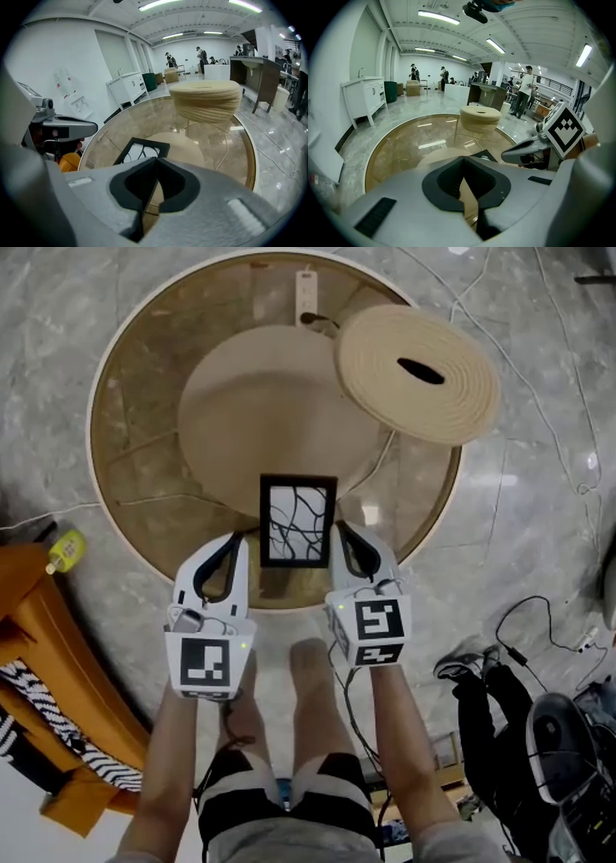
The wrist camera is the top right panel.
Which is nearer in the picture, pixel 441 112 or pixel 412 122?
pixel 412 122

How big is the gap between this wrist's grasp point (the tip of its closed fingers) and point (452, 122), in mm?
404

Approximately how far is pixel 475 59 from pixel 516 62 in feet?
9.757

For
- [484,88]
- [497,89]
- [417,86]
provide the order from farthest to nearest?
1. [417,86]
2. [484,88]
3. [497,89]

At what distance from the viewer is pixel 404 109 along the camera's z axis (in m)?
1.465

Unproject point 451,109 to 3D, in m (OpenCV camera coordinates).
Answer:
(-0.296, -0.335, 1.922)

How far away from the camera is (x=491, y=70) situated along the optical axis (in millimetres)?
4403

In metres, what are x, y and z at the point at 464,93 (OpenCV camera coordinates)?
(0.063, -1.144, 2.865)

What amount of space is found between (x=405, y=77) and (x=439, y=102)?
13.732 ft

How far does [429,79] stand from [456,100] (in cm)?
377.9

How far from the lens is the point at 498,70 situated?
4.119 meters

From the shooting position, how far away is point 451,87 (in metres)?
3.045

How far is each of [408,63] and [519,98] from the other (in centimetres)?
658.0

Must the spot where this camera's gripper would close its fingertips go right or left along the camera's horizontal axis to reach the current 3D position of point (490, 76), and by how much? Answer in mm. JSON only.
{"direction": "right", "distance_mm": 2028}

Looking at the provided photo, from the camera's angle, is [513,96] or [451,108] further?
[513,96]

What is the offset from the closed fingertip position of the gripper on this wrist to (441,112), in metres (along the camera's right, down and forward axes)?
(-0.488, -0.264, 1.537)

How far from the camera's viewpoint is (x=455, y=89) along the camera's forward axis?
285.4cm

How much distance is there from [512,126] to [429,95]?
357.7 cm

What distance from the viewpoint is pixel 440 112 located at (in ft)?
5.358

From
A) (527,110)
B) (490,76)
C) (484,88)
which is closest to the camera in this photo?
(484,88)

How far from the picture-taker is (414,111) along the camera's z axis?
1.500 m

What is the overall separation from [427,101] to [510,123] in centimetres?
263.4

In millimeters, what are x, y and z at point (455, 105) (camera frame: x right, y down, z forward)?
(-244, -522, 2282)

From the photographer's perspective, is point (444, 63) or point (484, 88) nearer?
point (484, 88)

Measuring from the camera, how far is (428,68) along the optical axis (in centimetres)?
432.7

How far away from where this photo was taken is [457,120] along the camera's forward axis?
0.502 m
